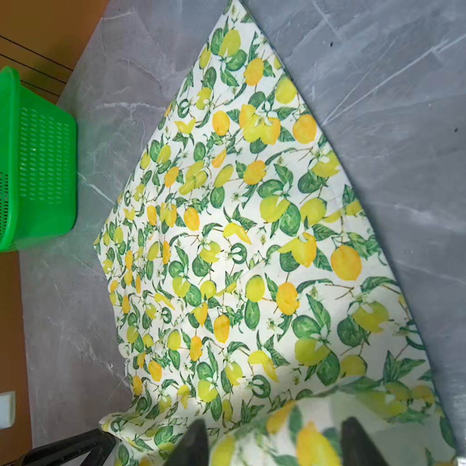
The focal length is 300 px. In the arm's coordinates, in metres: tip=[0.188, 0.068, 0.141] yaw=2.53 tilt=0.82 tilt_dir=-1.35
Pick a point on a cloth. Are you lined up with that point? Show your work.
Cloth: at (268, 335)
Where the gripper would land, going straight down: (392, 352)
Offset right in the image: about -0.095 m
Offset up in the image: about 0.000 m
Image right, in the arm's axes = (cos(yaw), sin(yaw)) = (cos(2.53), sin(2.53)) = (-0.819, 0.574)
Image up, in the arm's axes = (-sin(yaw), cos(yaw)) = (-0.574, -0.819)
Move = offset right * image right + offset up * image up = -0.095 * (-0.819, 0.574) + 0.000 * (-0.574, -0.819) = (0.078, -0.055) m
Goal = tip + move = (0.188, 0.068) + (0.078, -0.055) = (0.266, 0.013) m
Distance to move = sqrt(0.078^2 + (-0.055)^2) = 0.095 m
Lined up (within 0.02 m)? 0.095 >= 0.02, so no
